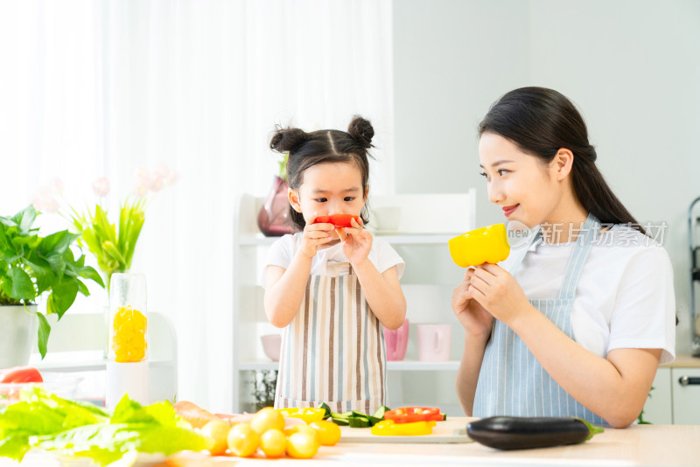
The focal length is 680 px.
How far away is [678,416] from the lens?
2.69 m

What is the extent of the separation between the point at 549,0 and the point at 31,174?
8.11ft

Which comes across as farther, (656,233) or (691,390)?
(691,390)

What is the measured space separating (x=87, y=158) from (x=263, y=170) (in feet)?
2.62

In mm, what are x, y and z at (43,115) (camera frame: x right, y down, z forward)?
(-1360, -522, 3004)

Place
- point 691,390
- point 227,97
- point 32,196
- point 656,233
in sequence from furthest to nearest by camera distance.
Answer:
point 227,97 > point 691,390 > point 32,196 > point 656,233

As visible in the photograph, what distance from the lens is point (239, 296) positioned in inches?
99.3

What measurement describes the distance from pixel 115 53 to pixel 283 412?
256 cm

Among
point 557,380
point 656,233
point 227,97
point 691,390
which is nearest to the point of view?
point 557,380

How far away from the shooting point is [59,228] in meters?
2.91

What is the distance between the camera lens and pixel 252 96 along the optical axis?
123 inches

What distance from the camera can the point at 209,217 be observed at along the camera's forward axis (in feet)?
10.2

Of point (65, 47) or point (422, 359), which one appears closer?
point (422, 359)

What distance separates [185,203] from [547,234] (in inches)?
81.7

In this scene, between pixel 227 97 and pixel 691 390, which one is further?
pixel 227 97

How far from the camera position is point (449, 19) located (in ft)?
10.2

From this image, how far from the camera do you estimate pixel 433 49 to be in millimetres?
3111

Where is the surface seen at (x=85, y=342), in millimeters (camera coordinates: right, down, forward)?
(-911, 375, 2332)

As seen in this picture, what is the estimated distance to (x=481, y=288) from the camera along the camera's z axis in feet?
3.96

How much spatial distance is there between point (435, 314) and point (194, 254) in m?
1.13

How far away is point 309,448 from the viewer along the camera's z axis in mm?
775

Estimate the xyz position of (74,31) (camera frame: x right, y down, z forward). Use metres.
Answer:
(-1.25, -0.92, 3.08)

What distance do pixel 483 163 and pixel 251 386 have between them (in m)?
1.61
